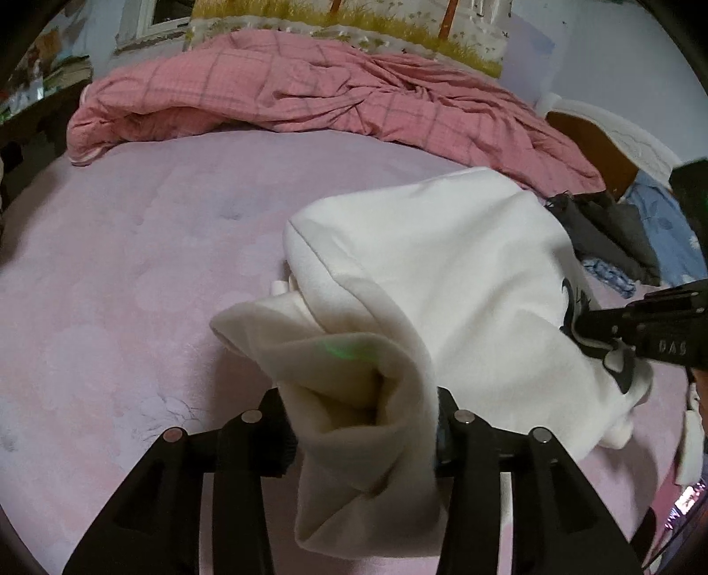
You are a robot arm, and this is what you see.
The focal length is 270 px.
**Looking at this photo, what's the depth of the spot at x=397, y=67, in inches?**
22.8

**depth from camera for the spot at x=508, y=400
Use inches.**
4.1

**Which has the larger distance to the camera, the spot at x=463, y=284 or the spot at x=262, y=235?**
spot at x=262, y=235

**Is the spot at x=300, y=434 less than 4 inches from the camera? Answer yes or no.**
yes

**camera to the spot at x=415, y=449 longer than camera to the spot at x=208, y=94? Answer yes or no.**
no

**The spot at x=508, y=400 to the spot at x=208, y=94, how far, in inches?**
22.4

